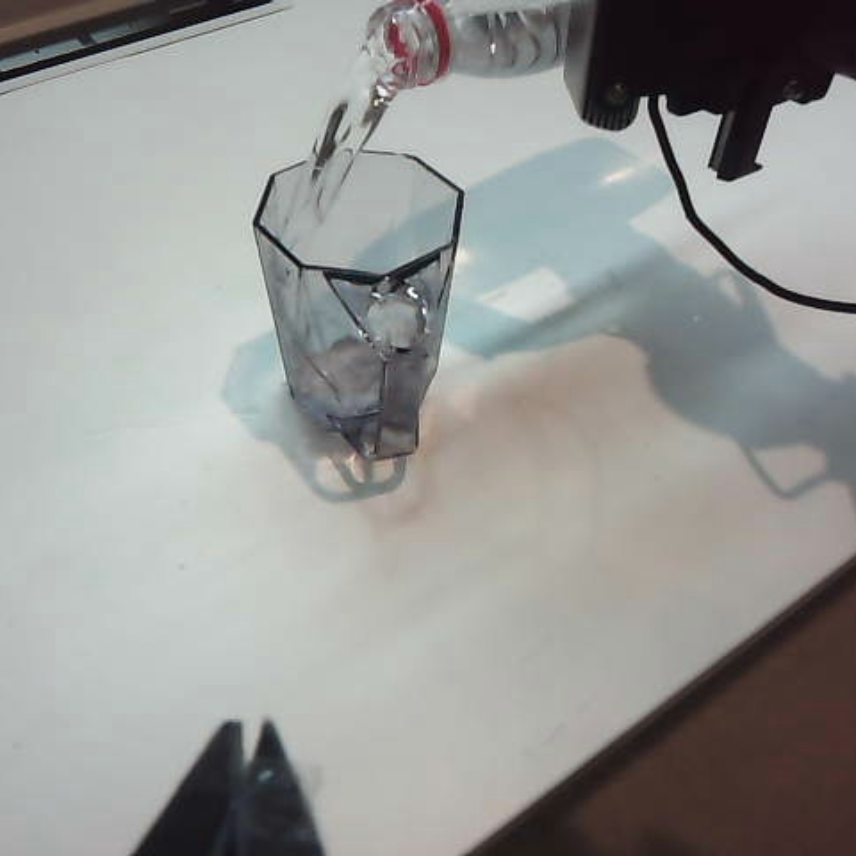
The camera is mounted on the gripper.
In the camera picture, the vertical way to aim at the bottle at (428, 40) is up.
The horizontal offset in the image from the tool tip to the bottle at (428, 40) is 4.5 cm right.
The gripper's remaining advance to be level with the bottle at (428, 40) is 27.5 cm.
